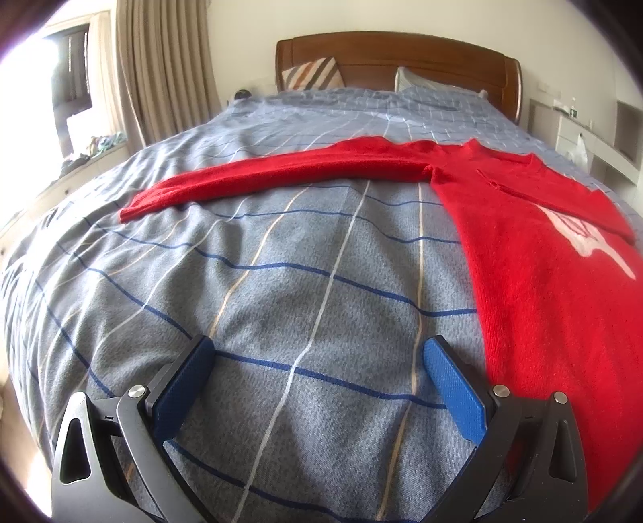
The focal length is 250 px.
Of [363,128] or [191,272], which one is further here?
[363,128]

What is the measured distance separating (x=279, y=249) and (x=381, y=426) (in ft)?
0.338

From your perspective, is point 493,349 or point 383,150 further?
point 383,150

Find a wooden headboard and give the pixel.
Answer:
(394, 52)

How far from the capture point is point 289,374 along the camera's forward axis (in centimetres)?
8.3

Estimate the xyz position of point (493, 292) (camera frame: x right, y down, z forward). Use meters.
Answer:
(0.086, 0.013, 0.099)

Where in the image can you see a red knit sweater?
[554,281]

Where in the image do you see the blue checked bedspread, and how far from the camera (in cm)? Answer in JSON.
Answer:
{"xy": [281, 281], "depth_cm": 11.8}

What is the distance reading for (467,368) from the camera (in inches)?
2.71

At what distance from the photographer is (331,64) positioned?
1.272 m

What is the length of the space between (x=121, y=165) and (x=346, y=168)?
1.927 ft

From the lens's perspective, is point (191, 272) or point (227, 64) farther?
point (227, 64)

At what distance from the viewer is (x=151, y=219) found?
0.625ft

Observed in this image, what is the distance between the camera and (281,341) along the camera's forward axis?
3.69 inches

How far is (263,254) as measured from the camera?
137 mm

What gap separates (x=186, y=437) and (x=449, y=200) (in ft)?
0.701

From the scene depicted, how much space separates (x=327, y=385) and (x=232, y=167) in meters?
0.258

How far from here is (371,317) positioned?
99 millimetres

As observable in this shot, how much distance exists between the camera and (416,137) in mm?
385

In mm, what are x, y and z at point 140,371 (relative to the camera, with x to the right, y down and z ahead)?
(-74, 44, 77)
